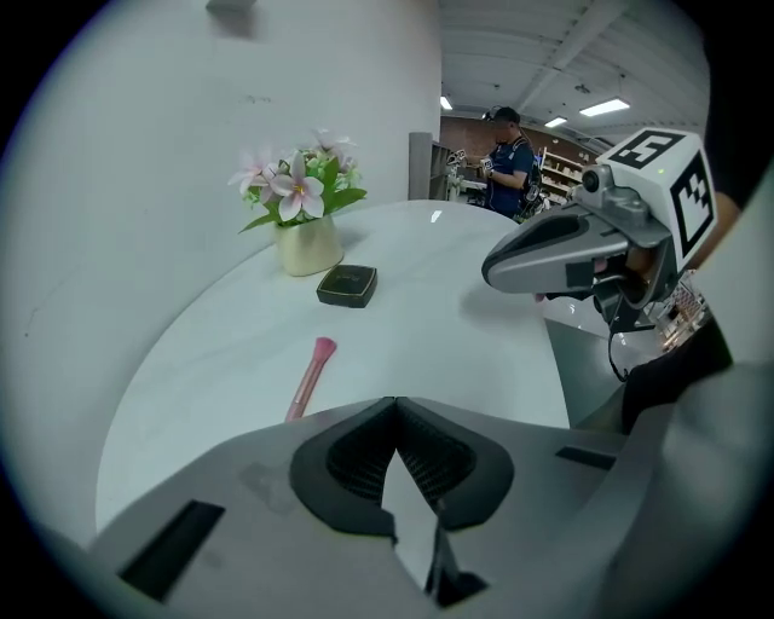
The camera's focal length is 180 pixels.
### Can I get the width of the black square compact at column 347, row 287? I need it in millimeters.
66 mm

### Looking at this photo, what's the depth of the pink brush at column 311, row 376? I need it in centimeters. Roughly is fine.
15 cm

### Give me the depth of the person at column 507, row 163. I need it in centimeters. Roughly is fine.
113 cm

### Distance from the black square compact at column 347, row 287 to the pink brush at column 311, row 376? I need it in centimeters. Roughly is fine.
11 cm

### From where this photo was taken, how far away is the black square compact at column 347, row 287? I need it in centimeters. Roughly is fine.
21 cm

